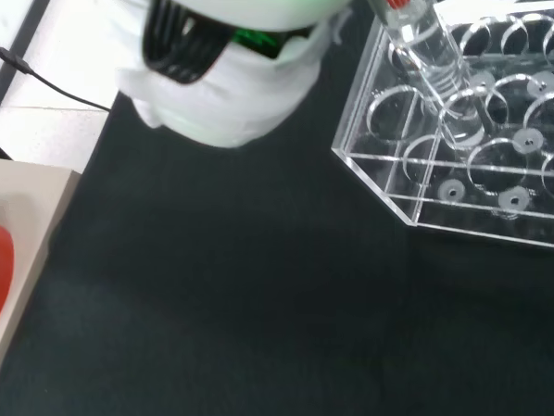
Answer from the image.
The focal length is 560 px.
Camera-to-spot at (x=152, y=271) range? Give it in cm. Digits only.
31.0
What's the depth to the spot at (x=421, y=347)? Give it in cm. Digits only.
22.1
From the camera's viewpoint, is the spot at (x=308, y=168) closer in than the spot at (x=533, y=182)? Yes or no?
No
How far is the spot at (x=74, y=121) from where the picture was taken? Give it in cm. Digits only.
178.0
